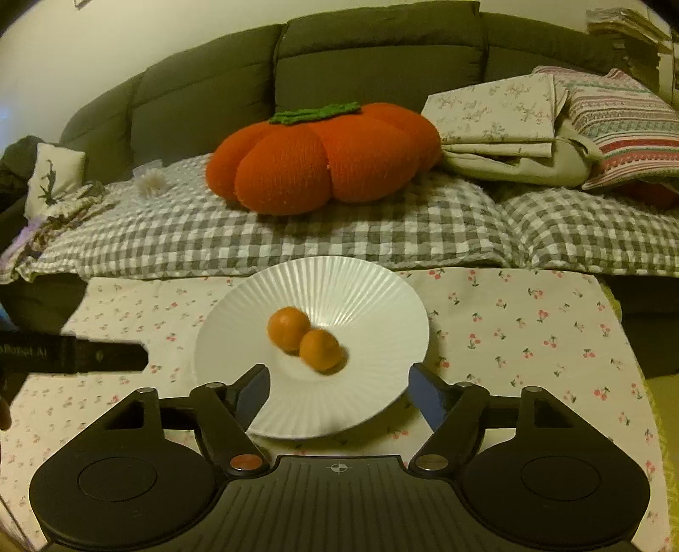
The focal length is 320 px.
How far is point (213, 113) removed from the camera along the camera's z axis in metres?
0.786

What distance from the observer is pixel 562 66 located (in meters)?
0.540

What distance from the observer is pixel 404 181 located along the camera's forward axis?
1.219 ft

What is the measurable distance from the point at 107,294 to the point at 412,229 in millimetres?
496

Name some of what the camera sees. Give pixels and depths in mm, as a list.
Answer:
- smaller orange [321, 349]: 268 mm
- orange pumpkin cushion [323, 157]: 352 mm
- checked blanket [340, 229]: 396 mm
- white ribbed plate [374, 293]: 315 mm
- cherry-print cloth [531, 323]: 285 mm

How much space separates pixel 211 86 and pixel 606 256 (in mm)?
1057

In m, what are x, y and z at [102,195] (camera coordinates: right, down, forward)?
(-0.807, -0.332, 0.809)

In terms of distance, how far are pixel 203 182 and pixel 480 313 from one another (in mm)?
566

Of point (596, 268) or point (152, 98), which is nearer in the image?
point (596, 268)

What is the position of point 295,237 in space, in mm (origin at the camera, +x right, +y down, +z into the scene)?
(-58, -73, 400)

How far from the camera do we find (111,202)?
72.0cm

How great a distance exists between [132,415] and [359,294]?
26.6 centimetres

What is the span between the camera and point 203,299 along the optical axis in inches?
15.26

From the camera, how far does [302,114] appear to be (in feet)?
1.414

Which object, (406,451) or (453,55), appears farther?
(453,55)

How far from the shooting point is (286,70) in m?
0.737

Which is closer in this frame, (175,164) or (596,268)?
(596,268)

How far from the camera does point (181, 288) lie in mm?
417
